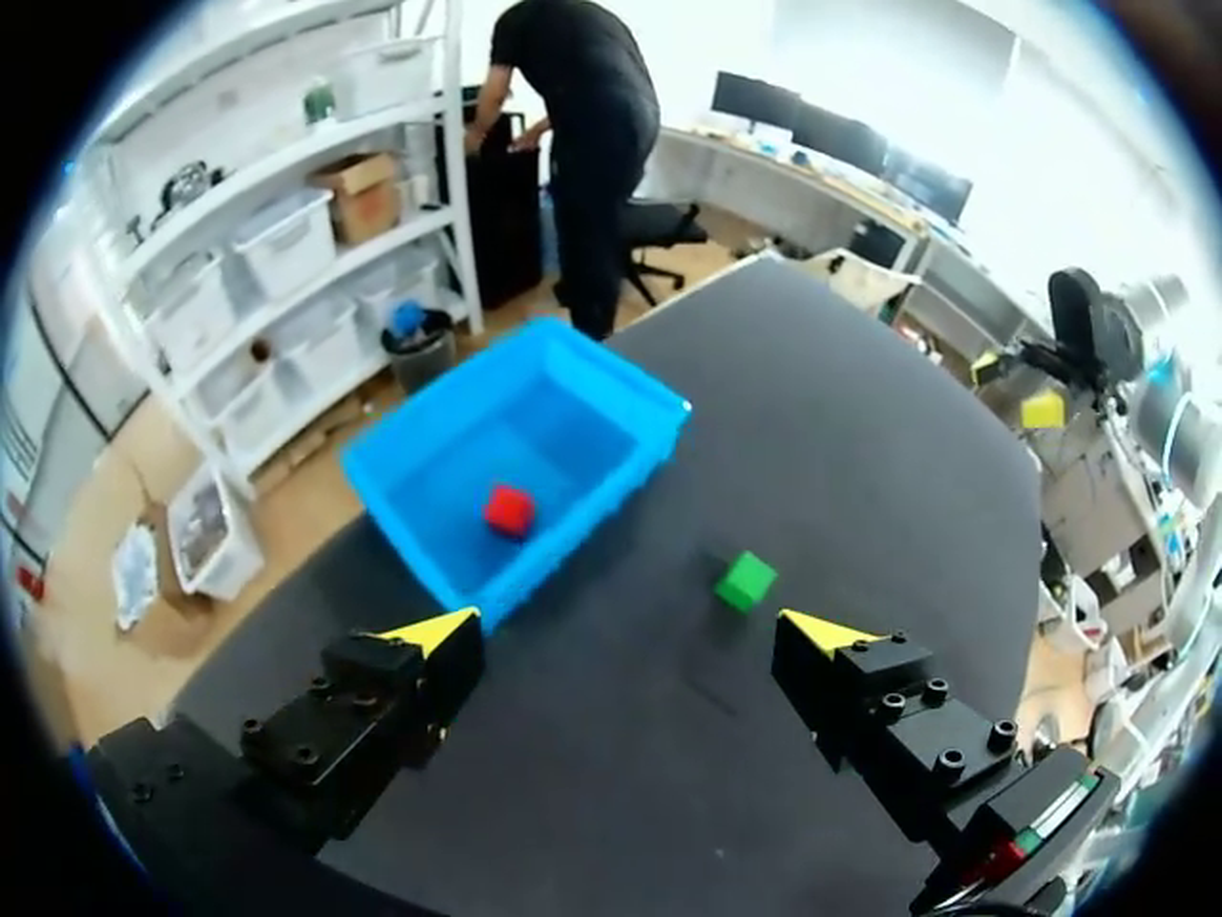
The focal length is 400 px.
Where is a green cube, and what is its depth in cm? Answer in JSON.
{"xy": [749, 577], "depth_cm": 28.2}
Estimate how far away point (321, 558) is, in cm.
27.0
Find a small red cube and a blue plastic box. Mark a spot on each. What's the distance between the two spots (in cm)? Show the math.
Small red cube: at (510, 507), depth ≈ 28.9 cm
Blue plastic box: at (548, 415), depth ≈ 37.7 cm
Gap in the image plane ≈ 8.0 cm
Depth gap = 37.7 - 28.9 = 8.8 cm
Straight-line distance = sqrt(gap in the image plane^2 + depth gap^2) = sqrt(8.0^2 + 8.8^2) = 11.9 cm
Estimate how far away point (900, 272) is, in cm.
161.5
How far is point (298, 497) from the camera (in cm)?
104.5
